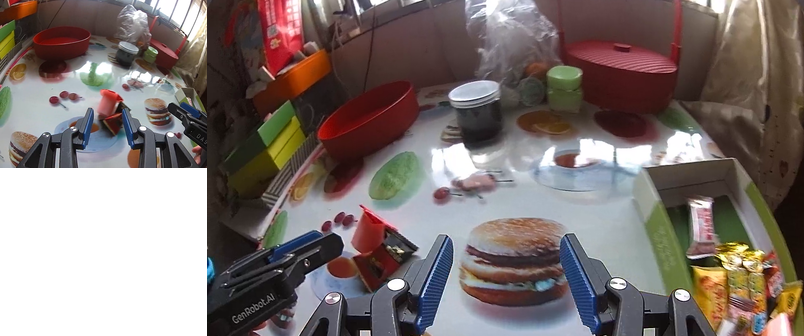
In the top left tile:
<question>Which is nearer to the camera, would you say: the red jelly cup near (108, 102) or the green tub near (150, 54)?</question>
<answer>The red jelly cup</answer>
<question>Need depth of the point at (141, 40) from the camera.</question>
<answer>Approximately 0.358m</answer>
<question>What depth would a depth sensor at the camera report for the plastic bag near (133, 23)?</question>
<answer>Approximately 0.306m</answer>
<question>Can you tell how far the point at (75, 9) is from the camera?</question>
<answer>Approximately 0.367m</answer>
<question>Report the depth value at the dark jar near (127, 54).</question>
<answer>Approximately 0.289m</answer>
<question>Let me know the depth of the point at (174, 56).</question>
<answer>Approximately 0.367m</answer>
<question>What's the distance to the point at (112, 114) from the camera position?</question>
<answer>Approximately 0.163m</answer>
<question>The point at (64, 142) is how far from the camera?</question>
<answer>Approximately 0.059m</answer>
